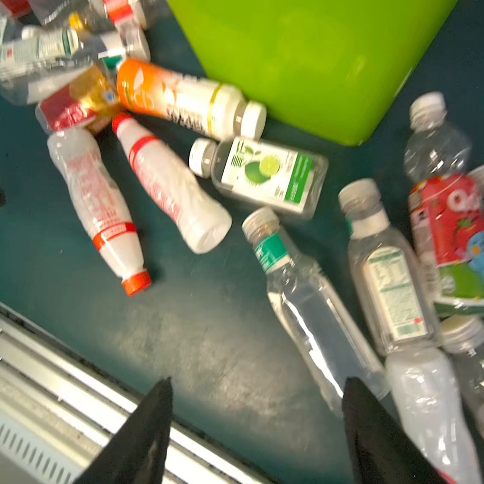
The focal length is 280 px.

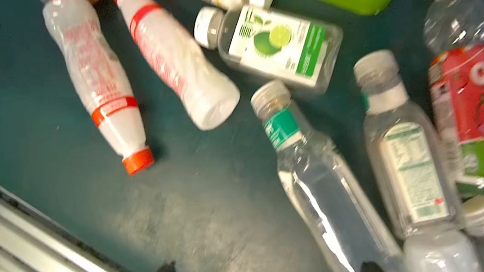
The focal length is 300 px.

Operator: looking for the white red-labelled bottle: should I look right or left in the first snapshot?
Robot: left
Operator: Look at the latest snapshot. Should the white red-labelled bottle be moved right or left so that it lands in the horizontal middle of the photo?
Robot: right
